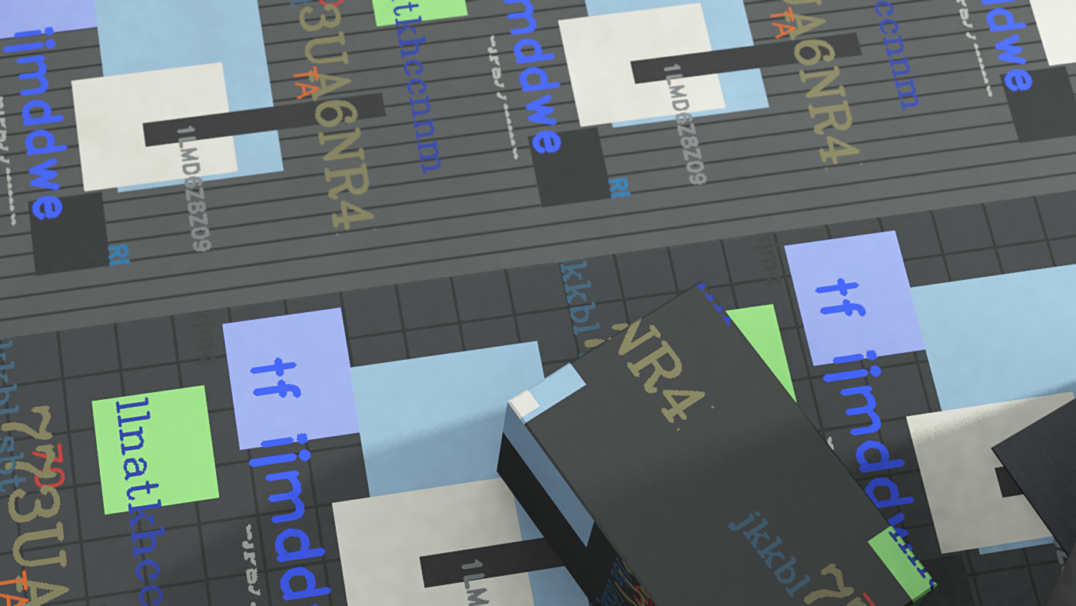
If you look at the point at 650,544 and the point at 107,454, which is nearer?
the point at 650,544

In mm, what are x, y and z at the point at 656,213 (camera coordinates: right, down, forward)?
(81, -61, 1588)

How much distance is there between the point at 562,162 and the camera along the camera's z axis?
5.243 feet

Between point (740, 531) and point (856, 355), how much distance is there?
4.90 inches

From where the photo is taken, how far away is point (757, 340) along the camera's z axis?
82.5 centimetres

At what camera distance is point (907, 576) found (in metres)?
0.723

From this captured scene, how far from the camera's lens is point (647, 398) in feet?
2.429

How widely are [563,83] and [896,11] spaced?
249 mm

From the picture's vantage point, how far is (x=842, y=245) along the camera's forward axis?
2.765 feet

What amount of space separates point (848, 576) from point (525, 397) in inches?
4.56

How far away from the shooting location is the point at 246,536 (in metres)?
0.783

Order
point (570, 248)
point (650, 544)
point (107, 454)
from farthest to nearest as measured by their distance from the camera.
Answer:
point (570, 248) → point (107, 454) → point (650, 544)

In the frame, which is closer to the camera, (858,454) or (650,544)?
(650,544)

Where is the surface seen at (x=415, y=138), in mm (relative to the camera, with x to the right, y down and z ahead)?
(-84, -113, 1598)

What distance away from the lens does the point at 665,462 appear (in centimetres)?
73.2

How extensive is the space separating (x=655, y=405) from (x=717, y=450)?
24mm

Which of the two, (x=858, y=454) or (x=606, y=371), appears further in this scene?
(x=858, y=454)

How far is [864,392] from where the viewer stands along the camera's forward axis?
820 millimetres

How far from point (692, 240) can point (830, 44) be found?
188 millimetres

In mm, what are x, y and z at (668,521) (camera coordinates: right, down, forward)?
(41, 68, 724)

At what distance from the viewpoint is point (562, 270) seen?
2.726ft

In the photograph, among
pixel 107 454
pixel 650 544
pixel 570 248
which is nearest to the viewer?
pixel 650 544

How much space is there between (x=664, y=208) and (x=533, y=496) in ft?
2.727
